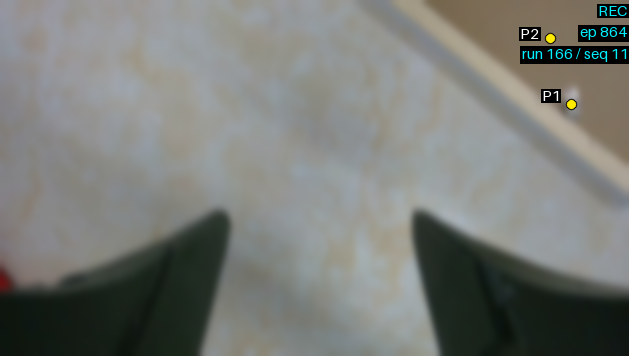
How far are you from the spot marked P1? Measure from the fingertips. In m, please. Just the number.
0.216
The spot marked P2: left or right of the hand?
right
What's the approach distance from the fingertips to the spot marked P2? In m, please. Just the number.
0.146
